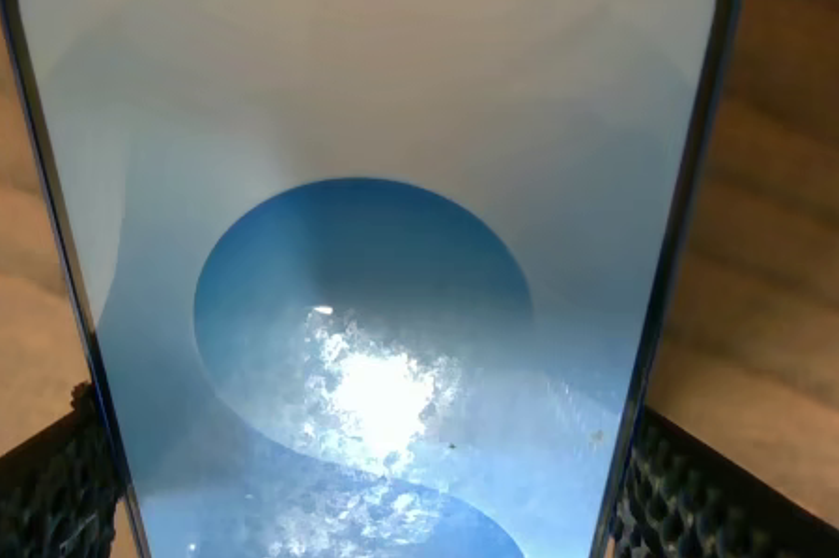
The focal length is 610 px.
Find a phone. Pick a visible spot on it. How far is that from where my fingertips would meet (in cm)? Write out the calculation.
Where the fingertips would meet: at (362, 441), depth ≈ 9.5 cm
Phone: at (370, 97), depth ≈ 6.3 cm
Ahead = object depth - fingertip depth = 6.3 - 9.5 = -3.2 cm
Right of the fingertips ≈ 0.1 cm
Down from the fingertips ≈ -4.7 cm
Total distance = √(ahead² + right² + down²) = √((-3.2)² + 0.1² + (-4.7)²) = 5.7 cm
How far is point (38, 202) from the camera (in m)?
0.083
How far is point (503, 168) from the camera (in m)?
0.066
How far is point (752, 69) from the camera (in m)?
0.071
